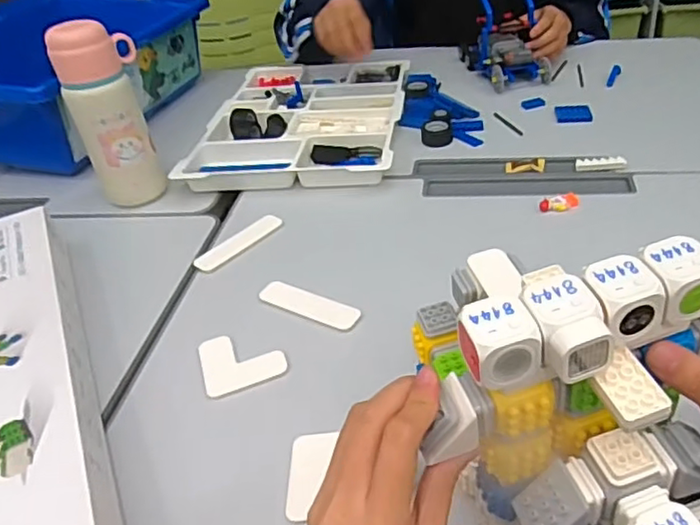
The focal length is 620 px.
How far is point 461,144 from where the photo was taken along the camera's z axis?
32.00 inches

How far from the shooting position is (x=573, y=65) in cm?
99.1

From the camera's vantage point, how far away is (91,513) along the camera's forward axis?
393 mm

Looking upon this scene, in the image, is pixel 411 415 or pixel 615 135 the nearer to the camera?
pixel 411 415

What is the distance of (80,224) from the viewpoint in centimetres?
75.9

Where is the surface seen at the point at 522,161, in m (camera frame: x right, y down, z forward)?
(0.218, -0.127, 0.756)

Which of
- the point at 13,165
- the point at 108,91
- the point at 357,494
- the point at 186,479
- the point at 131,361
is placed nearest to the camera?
the point at 357,494

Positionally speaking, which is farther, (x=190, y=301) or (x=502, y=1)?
(x=502, y=1)

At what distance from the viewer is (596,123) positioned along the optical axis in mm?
810

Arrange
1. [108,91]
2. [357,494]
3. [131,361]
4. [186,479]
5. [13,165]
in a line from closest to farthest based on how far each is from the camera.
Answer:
[357,494]
[186,479]
[131,361]
[108,91]
[13,165]

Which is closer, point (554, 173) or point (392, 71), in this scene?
point (554, 173)

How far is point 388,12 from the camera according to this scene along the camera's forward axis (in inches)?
48.23

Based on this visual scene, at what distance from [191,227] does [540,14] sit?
0.645 m

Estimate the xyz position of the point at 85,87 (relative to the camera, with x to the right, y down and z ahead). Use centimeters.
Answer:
(-28.8, -19.3, 71.4)

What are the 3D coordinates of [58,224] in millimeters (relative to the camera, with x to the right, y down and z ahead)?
(-333, -45, 757)

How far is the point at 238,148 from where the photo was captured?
0.827m

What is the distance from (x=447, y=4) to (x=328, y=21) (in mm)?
413

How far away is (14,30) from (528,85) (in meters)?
0.814

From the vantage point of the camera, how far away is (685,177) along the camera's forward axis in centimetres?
66.7

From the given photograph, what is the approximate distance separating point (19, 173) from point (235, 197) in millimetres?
333

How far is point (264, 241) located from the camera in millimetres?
686

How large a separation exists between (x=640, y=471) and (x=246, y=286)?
42.4 centimetres

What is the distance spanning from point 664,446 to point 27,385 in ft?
1.446
